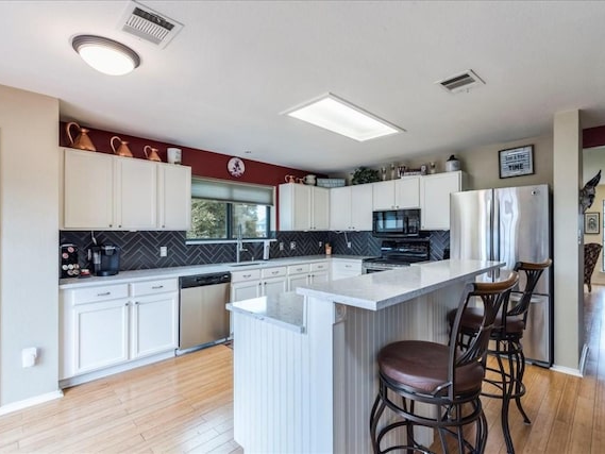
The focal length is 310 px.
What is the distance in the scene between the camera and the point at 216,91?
2473mm

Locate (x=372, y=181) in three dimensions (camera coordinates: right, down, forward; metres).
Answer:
(1.17, -0.76, 5.23)

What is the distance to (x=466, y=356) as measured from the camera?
1.36 metres

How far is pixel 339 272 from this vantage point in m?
5.18

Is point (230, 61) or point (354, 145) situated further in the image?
point (354, 145)

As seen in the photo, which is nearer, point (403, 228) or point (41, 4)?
point (41, 4)

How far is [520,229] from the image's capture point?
3239 mm

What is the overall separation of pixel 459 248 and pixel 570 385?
1.56 m

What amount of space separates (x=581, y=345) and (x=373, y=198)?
9.82 ft

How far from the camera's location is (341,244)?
589cm

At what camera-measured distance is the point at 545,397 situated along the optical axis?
8.42ft

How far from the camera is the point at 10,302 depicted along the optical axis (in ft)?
7.84

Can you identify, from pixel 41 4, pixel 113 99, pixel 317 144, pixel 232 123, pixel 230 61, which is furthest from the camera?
pixel 317 144

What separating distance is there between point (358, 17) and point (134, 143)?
10.0ft

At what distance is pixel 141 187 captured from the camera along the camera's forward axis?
11.2ft

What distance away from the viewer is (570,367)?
2992 millimetres

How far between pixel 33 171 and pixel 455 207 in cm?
420

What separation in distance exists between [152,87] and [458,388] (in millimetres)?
2730

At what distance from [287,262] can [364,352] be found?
10.6 ft

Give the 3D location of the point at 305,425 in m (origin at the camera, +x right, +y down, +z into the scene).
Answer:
(0.01, 0.94, 1.48)

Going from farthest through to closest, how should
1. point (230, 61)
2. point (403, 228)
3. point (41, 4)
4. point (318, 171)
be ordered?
point (318, 171) > point (403, 228) > point (230, 61) > point (41, 4)

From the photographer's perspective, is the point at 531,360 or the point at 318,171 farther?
the point at 318,171

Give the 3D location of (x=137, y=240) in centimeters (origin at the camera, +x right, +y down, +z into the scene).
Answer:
(-192, 16, 366)
